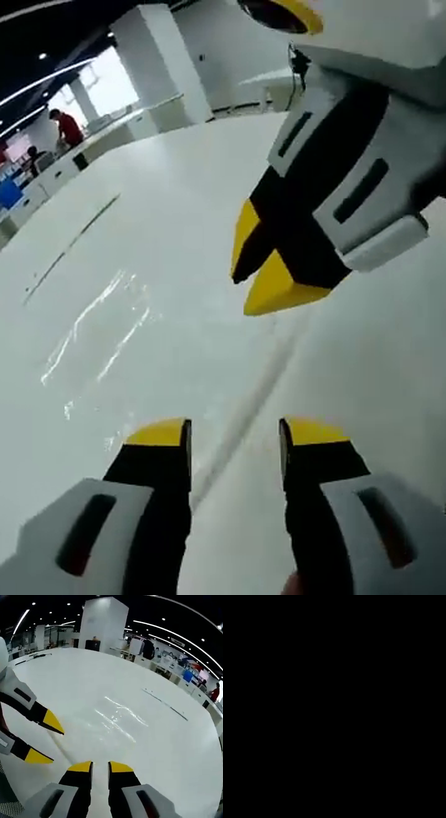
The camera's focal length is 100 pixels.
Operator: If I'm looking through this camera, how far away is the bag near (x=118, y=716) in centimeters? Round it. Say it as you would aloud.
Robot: twenty-eight centimetres
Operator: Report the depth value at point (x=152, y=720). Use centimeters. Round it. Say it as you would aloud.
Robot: thirty centimetres
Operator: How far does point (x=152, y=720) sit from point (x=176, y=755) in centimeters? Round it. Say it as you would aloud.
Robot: fourteen centimetres
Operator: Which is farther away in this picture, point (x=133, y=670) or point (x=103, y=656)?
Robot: point (x=103, y=656)
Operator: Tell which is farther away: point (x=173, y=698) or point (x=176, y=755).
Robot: point (x=173, y=698)
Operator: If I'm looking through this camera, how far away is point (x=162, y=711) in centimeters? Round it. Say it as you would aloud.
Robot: thirty-seven centimetres
